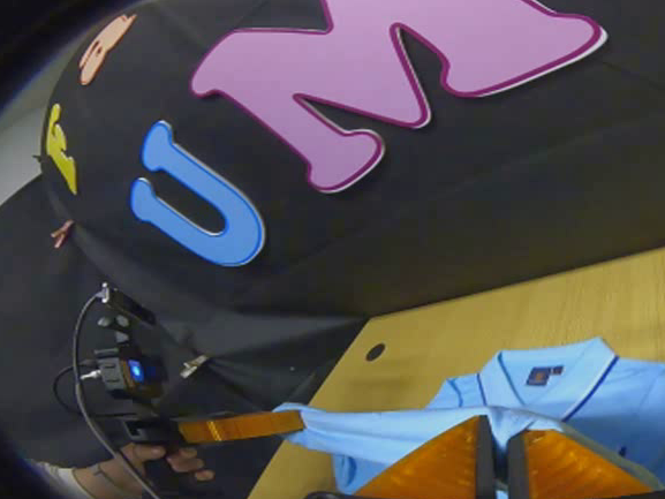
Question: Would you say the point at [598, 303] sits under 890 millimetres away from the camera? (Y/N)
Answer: Y

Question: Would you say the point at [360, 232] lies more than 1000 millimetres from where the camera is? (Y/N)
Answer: N

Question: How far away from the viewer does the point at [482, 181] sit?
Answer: It's about 389 millimetres away.

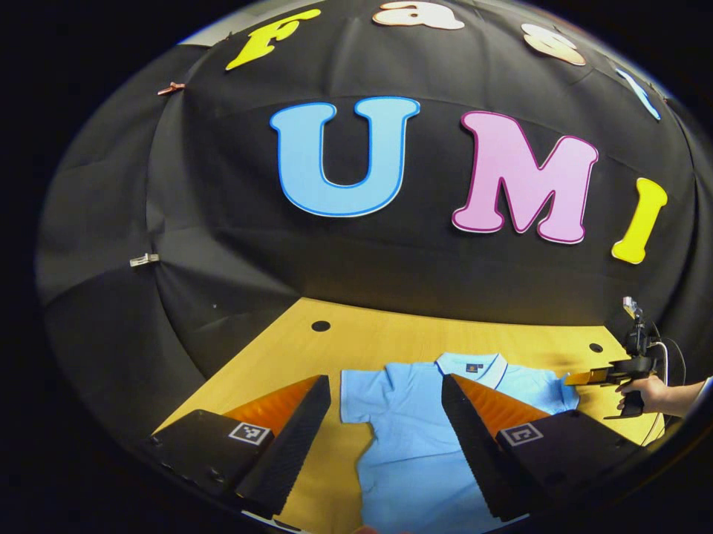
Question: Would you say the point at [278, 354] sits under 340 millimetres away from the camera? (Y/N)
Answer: N

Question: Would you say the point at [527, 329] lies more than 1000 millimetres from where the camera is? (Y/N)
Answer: N

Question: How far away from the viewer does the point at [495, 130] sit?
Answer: It's about 336 millimetres away.

